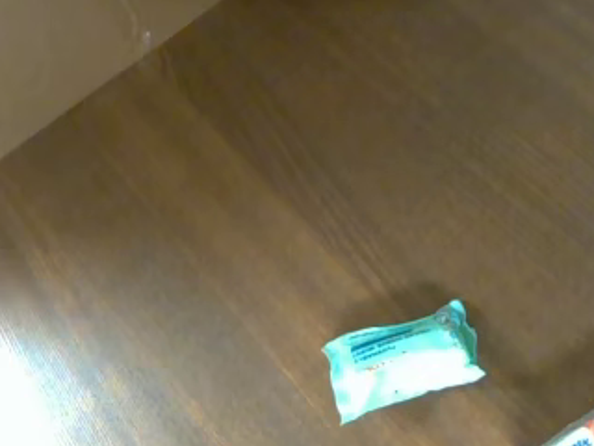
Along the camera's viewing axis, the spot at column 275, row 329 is 0.514 m out.
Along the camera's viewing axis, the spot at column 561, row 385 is 0.461 m out.
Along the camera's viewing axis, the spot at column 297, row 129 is 0.592 m out.
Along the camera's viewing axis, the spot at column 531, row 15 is 0.608 m out.
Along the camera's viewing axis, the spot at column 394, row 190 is 0.550 m out.
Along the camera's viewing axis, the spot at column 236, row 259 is 0.545 m out.
